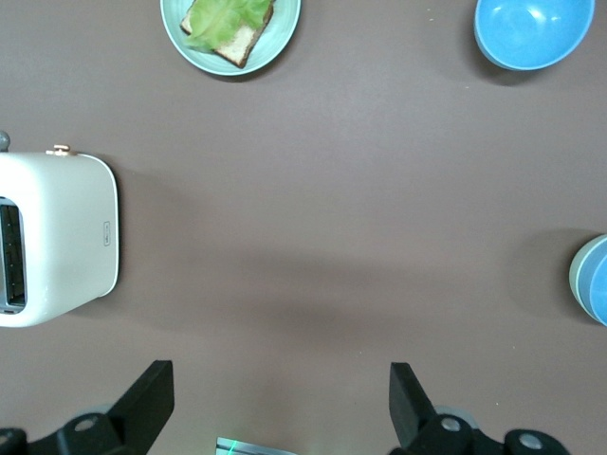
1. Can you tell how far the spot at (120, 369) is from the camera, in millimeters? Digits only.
651
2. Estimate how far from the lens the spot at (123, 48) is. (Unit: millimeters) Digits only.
555
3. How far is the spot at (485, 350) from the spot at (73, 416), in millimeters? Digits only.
740
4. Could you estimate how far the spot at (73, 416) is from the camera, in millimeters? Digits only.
680
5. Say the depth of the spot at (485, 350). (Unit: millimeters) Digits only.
571
